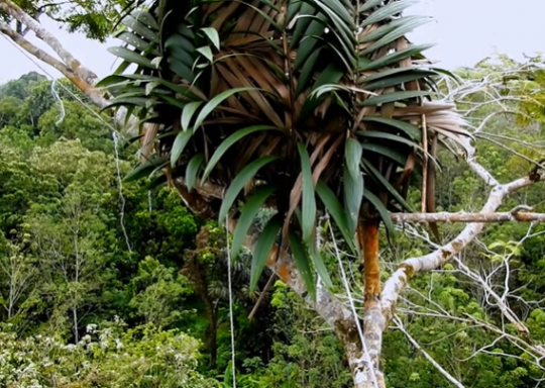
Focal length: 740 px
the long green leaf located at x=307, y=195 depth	4.64 metres
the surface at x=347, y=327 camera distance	5.03 metres
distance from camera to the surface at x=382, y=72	5.01 metres
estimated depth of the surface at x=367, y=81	4.99 metres
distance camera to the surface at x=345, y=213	4.80 metres
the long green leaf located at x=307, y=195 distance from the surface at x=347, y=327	1.02 metres
